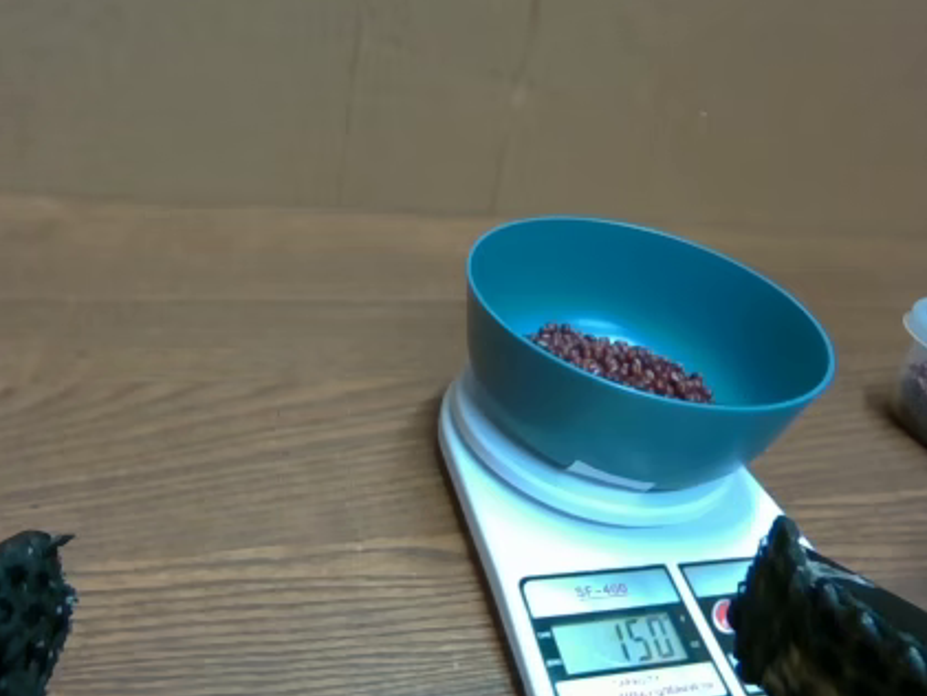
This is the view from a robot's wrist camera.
[request] How far ahead of your fingertips is the bowl located at column 604, row 276, counting only the way the gripper faces? Answer in m. Answer in JSON.
[reply] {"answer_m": 0.307}
[request] Based on the hand-eye camera, up or down to aim at the display? Answer in JSON.
[reply] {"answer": "down"}
[request] Give the horizontal offset in the image from the fingertips to the display. Answer in m. Answer in JSON. Count right as positive.
[reply] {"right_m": 0.076}
[request] Relative to the gripper, how far over to the left or right is the bowl located at column 604, row 276? Answer in m. Answer in JSON. Use signs: + is right.
[reply] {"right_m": 0.106}
[request] how far is the hand from the scale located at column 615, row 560 at the finger tips
Answer in m. Answer in JSON.
[reply] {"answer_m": 0.228}
